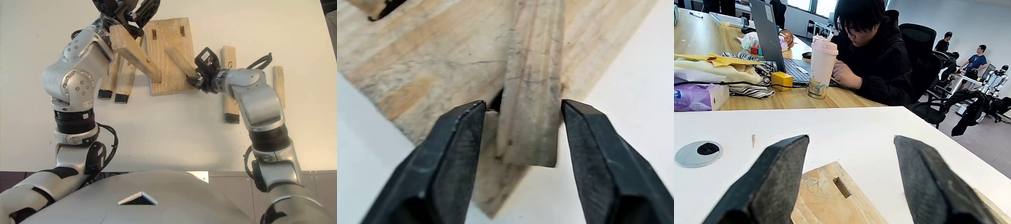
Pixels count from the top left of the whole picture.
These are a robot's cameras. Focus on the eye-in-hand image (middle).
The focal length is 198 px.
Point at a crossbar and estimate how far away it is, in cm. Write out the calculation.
Pixel: (532, 66)
Edge pixels: (509, 47), (562, 52)
Apparent size = √((562 - 509)² + (52 - 47)²) = 53 px
Physical size ≈ 2.8 cm
Depth = focal length × physical size / apparent size = 198 × 2.8 / 53 = 10.5 cm
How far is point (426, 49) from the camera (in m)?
0.117
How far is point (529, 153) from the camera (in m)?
0.091
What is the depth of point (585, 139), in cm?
6.8
